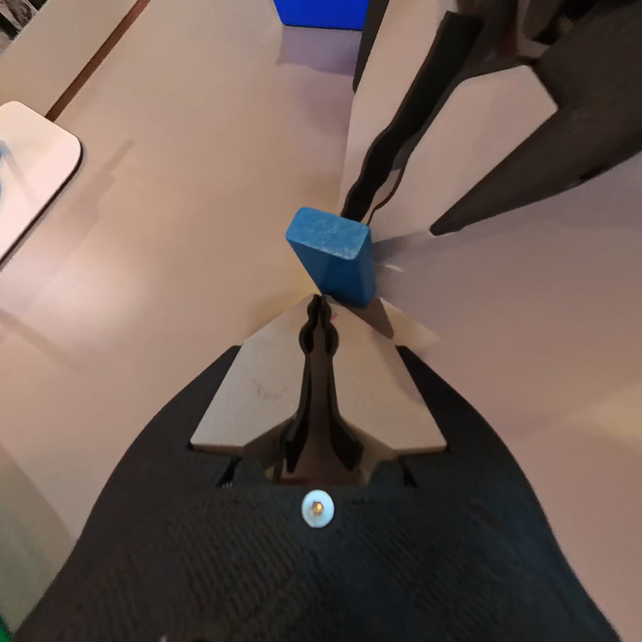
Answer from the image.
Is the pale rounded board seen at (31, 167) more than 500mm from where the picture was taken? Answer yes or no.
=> no
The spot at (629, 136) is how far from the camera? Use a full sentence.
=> The distance from the camera to the spot at (629, 136) is 49mm.
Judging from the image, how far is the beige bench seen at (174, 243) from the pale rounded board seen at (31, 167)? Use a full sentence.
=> The segment joining the beige bench seen at (174, 243) and the pale rounded board seen at (31, 167) has a length of 189mm.
